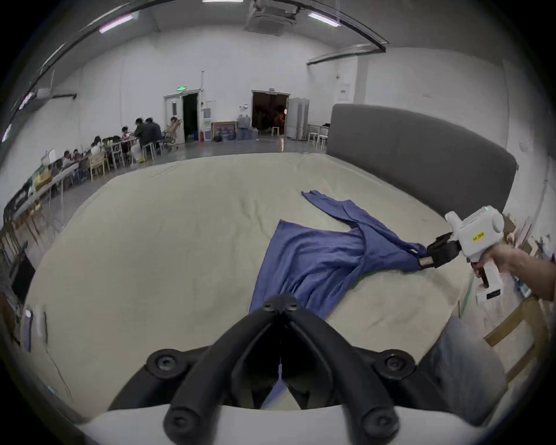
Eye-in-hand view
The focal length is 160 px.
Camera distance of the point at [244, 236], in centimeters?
41.9
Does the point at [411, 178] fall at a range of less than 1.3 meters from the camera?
Yes.
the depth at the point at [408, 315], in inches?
9.1
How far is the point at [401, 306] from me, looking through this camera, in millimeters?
252
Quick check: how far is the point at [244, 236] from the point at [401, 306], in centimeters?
40.8
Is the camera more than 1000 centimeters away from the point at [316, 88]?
No.
